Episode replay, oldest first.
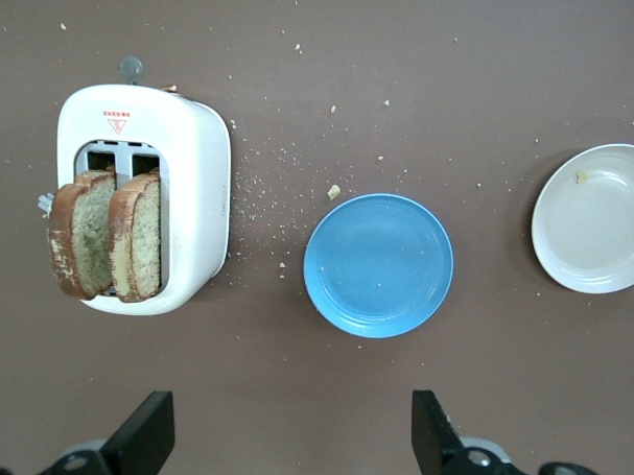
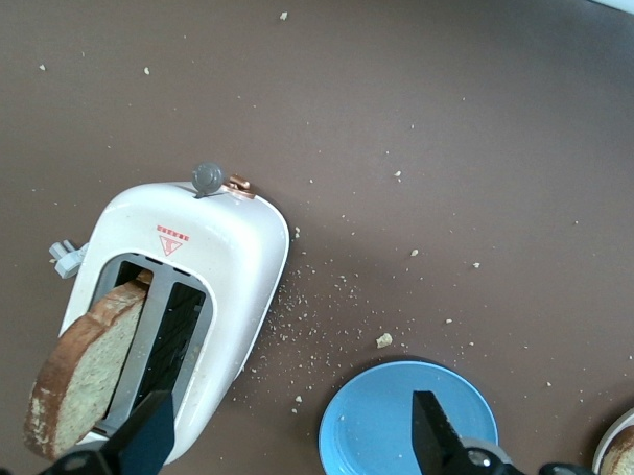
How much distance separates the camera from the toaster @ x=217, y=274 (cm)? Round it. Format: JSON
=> {"estimate_cm": 29}
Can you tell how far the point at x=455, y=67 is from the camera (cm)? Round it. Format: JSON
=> {"estimate_cm": 41}
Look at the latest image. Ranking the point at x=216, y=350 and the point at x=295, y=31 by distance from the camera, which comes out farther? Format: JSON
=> {"estimate": "point at x=295, y=31"}
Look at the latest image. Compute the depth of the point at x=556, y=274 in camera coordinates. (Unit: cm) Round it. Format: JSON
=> {"estimate_cm": 43}
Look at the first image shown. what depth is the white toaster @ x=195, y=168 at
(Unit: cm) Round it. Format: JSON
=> {"estimate_cm": 39}
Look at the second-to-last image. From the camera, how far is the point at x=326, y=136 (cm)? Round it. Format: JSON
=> {"estimate_cm": 53}
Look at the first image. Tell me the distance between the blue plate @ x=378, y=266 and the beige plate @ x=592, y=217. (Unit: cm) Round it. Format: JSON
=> {"estimate_cm": 30}
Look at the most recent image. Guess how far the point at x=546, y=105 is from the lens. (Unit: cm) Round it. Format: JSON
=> {"estimate_cm": 41}
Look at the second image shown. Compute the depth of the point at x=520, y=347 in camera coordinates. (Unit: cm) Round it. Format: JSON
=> {"estimate_cm": 45}
